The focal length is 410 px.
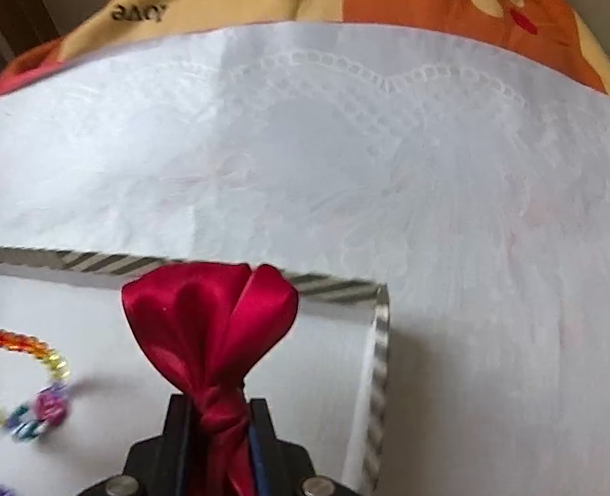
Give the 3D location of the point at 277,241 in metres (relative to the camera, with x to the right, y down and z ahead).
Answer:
(-0.016, -0.004, 0.234)

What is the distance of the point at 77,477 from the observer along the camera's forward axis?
0.505 feet

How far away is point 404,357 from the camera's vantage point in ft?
0.637

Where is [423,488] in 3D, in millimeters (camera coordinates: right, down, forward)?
(60, 104, 155)

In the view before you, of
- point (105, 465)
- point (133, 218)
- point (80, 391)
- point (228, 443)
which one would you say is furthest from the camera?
point (133, 218)

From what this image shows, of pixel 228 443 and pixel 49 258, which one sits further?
pixel 49 258

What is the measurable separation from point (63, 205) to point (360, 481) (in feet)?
0.866

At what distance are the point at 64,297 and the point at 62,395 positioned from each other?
0.067m

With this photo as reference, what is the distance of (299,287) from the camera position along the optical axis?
0.189 m

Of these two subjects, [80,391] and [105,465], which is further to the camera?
[80,391]

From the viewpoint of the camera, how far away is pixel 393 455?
0.166 meters

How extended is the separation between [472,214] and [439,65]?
0.346 feet

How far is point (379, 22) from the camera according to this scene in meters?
0.262

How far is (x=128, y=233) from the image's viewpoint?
24.5 centimetres

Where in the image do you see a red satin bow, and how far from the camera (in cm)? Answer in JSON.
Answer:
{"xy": [206, 316], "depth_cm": 11.4}

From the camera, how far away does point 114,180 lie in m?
0.256

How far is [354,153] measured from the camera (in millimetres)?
243

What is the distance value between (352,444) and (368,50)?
240 millimetres
